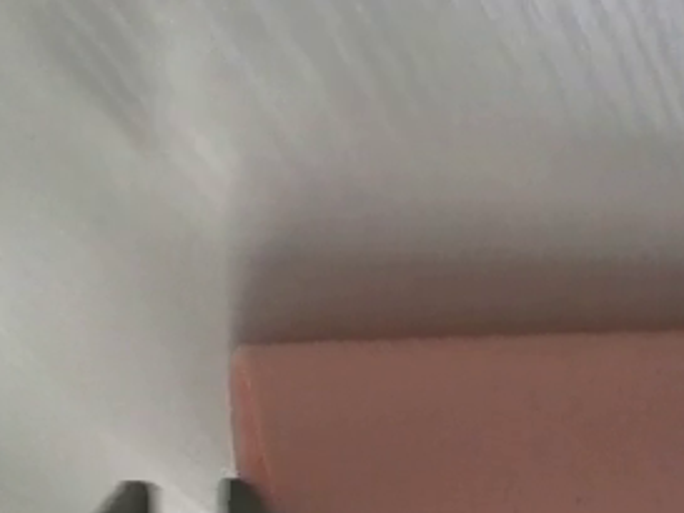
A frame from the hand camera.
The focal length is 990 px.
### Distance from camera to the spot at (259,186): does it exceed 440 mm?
no

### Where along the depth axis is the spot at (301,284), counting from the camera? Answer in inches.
7.9 in

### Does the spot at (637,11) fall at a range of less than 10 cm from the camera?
no

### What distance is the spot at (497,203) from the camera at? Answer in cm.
19.4 cm

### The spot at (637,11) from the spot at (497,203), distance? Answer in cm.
4.1 cm

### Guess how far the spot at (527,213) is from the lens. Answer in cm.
19.7 cm

